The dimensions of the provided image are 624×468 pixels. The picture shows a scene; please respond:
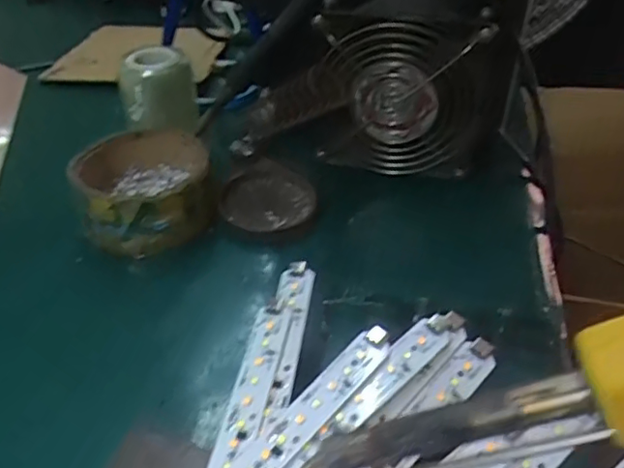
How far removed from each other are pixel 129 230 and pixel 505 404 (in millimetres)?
250

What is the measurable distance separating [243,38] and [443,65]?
165mm

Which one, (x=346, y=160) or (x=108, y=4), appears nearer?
(x=346, y=160)

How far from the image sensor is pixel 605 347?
163 mm

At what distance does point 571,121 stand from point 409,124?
1.518 ft

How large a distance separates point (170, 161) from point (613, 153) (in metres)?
0.616

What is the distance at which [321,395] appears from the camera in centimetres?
25.6

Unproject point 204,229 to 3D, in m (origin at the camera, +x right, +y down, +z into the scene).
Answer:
(-0.069, -0.003, 0.377)

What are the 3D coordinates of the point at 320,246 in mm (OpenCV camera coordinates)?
(6, 8, 379)

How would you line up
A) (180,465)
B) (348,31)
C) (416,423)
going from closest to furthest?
(416,423) < (180,465) < (348,31)

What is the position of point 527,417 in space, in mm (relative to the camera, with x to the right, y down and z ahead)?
(64, 54, 174)

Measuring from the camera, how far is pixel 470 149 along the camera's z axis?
0.412m

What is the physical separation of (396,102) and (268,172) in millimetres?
100

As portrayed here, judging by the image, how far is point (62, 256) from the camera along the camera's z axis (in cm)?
37.1

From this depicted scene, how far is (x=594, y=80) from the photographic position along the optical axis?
73.7cm

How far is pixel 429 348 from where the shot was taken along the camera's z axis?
0.267 m

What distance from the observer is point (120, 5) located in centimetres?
65.1

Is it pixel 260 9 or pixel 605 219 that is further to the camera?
pixel 605 219

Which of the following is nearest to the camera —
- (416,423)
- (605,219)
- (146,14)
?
(416,423)

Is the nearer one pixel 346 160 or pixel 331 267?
pixel 331 267

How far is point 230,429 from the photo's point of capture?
0.256 metres

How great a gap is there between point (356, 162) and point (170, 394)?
0.688ft

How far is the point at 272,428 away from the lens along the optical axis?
9.84 inches
